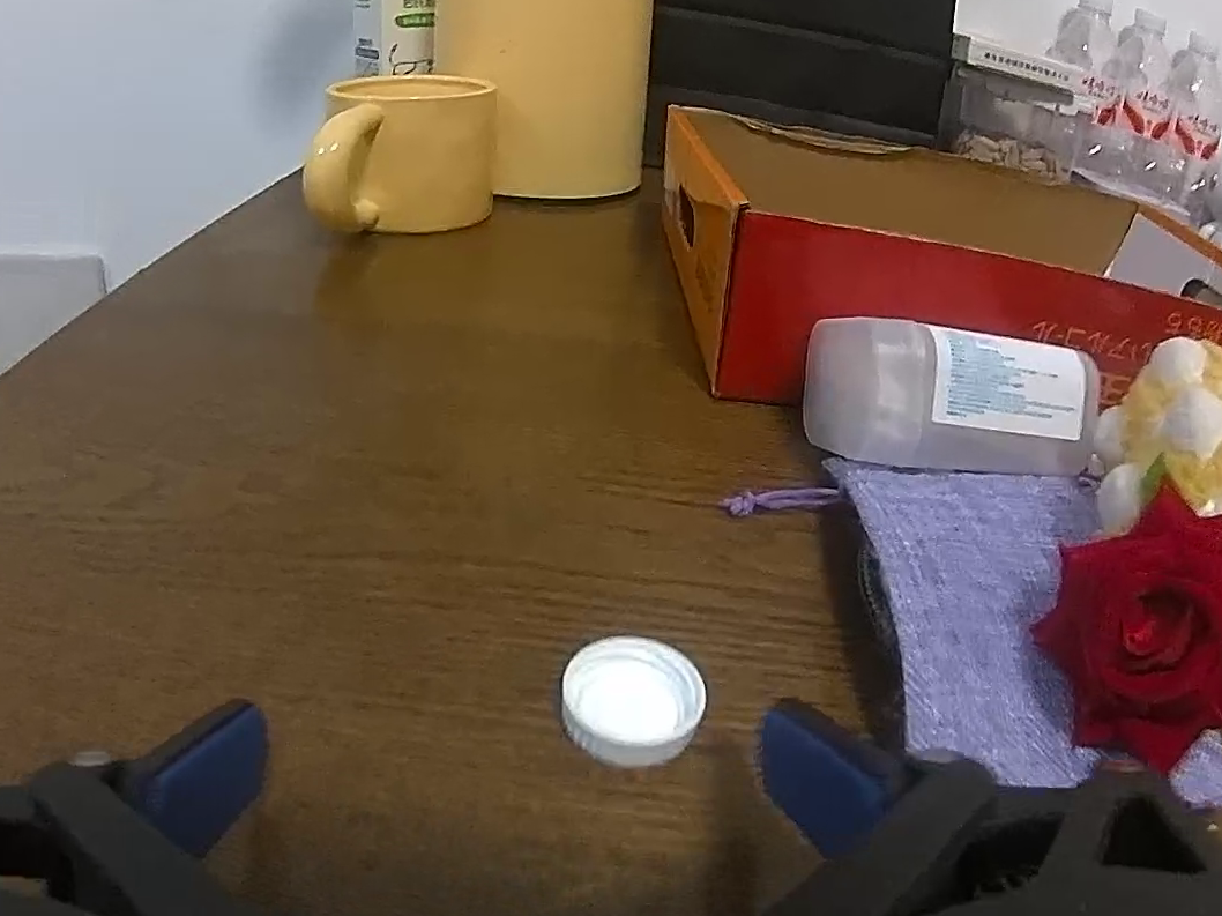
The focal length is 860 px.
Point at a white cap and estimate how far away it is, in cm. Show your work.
Position in the image: (633, 697)
Edge pixels: (561, 701), (705, 701)
Size in the image = 705 − 561 = 144 px
Actual size ≈ 3.0 cm
Depth = focal length × actual size / size in the image = 860 × 3.0 / 144 = 17.9 cm
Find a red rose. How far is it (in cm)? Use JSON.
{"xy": [1159, 630], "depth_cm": 13.5}
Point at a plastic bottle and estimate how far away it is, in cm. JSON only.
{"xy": [915, 395], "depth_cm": 21.9}
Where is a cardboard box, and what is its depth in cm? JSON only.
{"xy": [787, 228], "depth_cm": 25.8}
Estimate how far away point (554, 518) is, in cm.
23.8
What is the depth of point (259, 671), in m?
0.185
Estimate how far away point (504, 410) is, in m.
0.288
